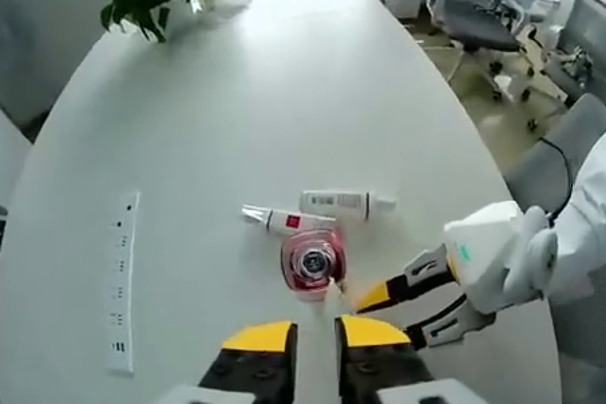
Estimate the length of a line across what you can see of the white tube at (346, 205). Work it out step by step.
Actual size ≈ 11.4 cm
Edge pixels: (300, 202), (393, 208)
Size in the image = √((393 - 300)² + (208 - 202)²) = 93 px
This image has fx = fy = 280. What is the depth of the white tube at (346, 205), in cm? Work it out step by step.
Depth = focal length × actual size / size in the image = 280 × 11.4 / 93 = 34.3 cm
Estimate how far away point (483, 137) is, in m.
1.307
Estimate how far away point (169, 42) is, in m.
0.689
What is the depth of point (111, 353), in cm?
28.2
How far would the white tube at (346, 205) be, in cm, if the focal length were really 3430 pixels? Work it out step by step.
Depth = focal length × actual size / size in the image = 3430 × 11.4 / 93 = 420.5 cm
